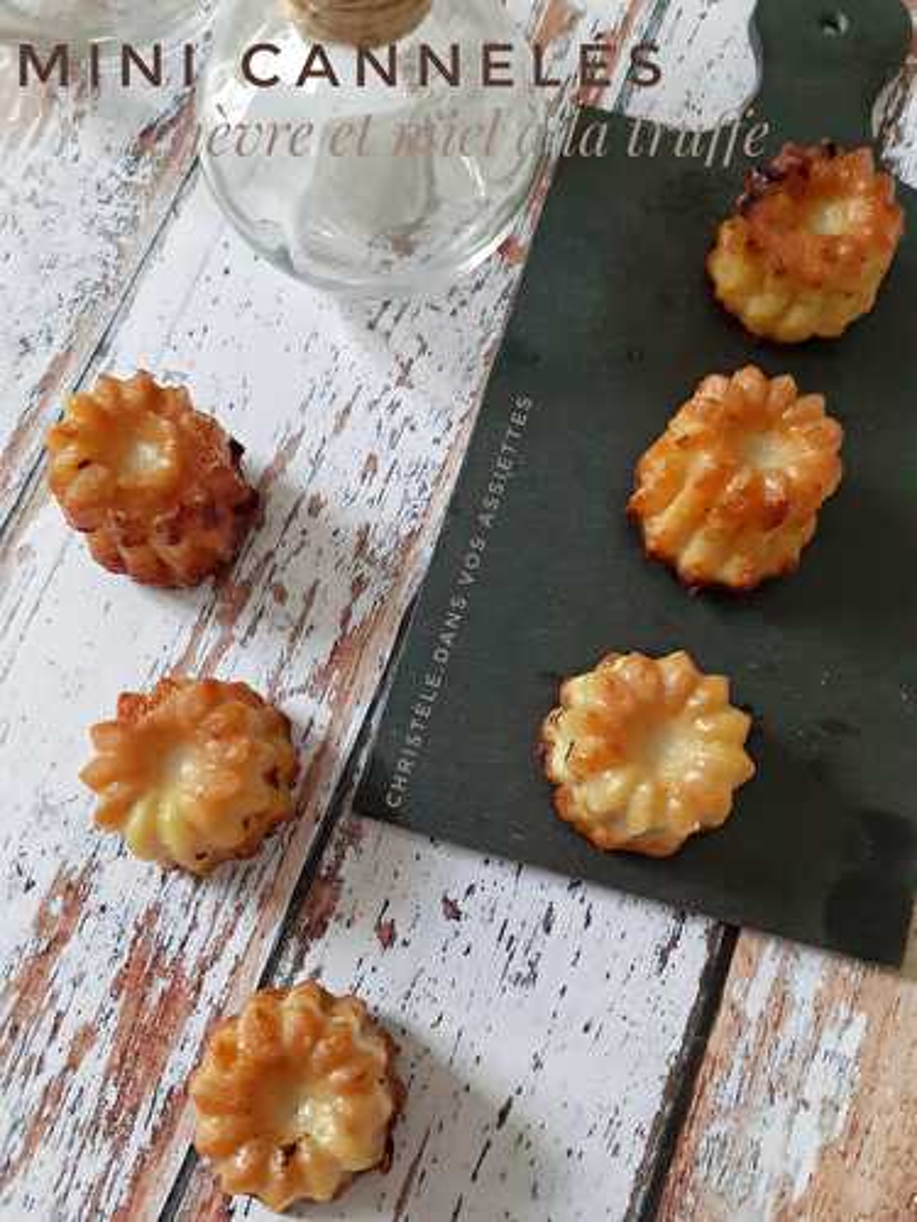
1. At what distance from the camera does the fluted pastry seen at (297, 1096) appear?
Roughly 391 millimeters.
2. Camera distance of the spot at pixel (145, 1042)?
Approximately 409 millimeters.
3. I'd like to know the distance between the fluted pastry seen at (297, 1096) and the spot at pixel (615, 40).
The distance is about 213 millimeters.
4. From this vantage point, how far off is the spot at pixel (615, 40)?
I'd estimate 471 millimeters.
